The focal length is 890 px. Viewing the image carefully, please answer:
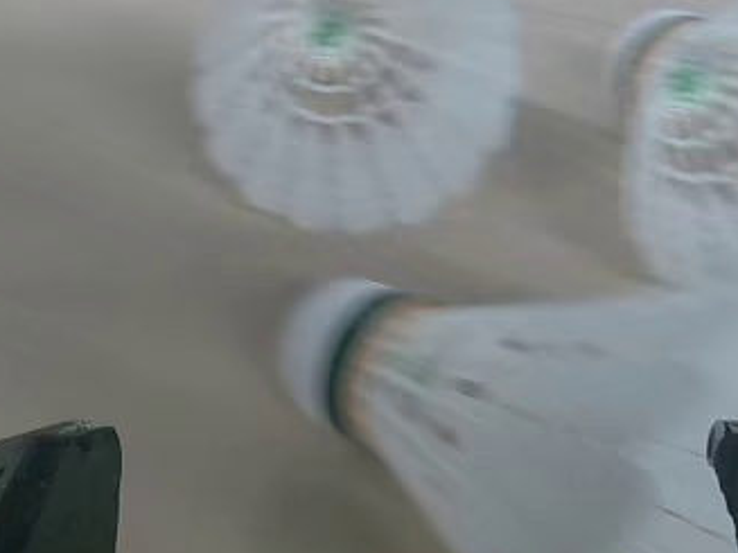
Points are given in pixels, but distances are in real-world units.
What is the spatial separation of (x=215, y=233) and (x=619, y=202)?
91 millimetres

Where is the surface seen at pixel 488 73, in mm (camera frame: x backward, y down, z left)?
(-208, -46, -27)

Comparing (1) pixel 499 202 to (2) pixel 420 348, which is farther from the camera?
(1) pixel 499 202

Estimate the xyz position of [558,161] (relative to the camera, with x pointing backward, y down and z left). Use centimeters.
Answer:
(-21.4, -2.7, -4.4)

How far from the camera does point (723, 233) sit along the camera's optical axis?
177mm

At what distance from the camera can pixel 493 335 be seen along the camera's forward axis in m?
0.150

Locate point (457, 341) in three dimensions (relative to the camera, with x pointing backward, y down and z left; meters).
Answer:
(-0.148, 0.011, -0.014)

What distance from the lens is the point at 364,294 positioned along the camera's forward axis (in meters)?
0.163

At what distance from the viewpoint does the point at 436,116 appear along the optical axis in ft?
0.680

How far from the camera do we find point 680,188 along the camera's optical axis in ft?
0.600

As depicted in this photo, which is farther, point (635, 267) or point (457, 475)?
point (635, 267)

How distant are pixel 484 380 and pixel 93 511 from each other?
7.3 centimetres

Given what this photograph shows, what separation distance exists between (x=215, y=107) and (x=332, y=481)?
10.8cm

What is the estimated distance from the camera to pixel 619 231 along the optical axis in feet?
0.659

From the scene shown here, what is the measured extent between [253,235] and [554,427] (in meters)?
0.087

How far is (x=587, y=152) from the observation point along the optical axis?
216 millimetres

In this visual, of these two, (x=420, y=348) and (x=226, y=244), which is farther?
(x=226, y=244)

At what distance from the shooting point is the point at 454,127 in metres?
0.206

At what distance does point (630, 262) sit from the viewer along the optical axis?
196mm

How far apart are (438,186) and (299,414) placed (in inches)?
2.76

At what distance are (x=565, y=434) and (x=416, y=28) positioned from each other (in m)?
0.113
